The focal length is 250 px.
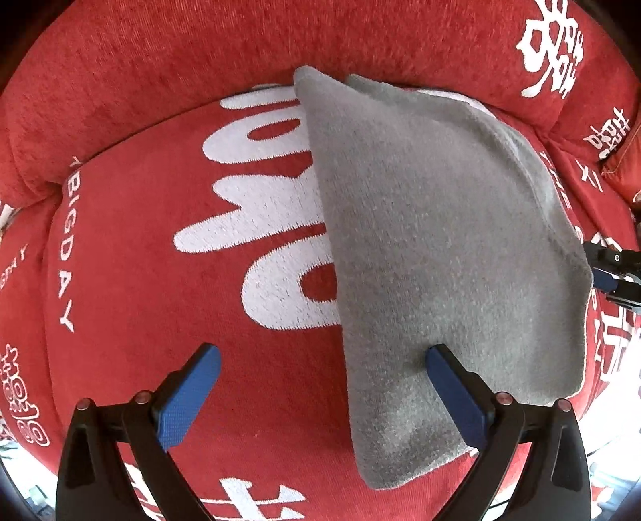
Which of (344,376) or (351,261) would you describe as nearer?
(351,261)

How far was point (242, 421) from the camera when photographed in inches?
5.35

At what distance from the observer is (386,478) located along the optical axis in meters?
0.093

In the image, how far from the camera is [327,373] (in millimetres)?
145

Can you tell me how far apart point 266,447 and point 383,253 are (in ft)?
0.471

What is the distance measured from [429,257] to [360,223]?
3.6cm

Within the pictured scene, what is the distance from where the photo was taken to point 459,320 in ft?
0.347

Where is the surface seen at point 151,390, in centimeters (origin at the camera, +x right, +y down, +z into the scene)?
(-12.7, 8.7, 13.5)

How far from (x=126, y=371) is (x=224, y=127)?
0.226 meters

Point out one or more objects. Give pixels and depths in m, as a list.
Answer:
- red sofa cover (119, 301): 0.150 m

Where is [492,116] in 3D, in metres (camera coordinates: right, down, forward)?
(0.220, -0.202, 0.214)

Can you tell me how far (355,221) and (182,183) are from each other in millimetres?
152

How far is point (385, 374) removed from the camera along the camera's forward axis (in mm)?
102

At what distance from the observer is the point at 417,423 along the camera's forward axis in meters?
0.100

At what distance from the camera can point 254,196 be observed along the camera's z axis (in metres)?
0.170

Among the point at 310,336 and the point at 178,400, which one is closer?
the point at 178,400

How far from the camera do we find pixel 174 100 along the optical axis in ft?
0.509
